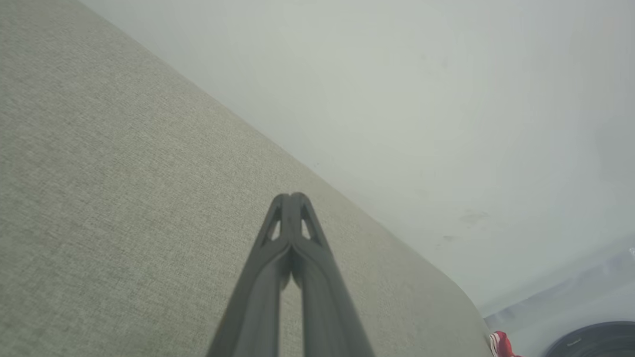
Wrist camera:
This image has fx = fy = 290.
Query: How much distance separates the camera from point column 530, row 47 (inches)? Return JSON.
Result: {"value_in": 23.1}
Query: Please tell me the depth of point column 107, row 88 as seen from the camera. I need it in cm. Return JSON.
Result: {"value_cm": 25.5}
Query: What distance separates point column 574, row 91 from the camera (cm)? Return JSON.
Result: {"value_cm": 64.2}
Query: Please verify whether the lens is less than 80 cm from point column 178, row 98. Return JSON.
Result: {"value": true}
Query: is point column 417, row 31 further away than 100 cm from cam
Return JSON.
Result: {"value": false}
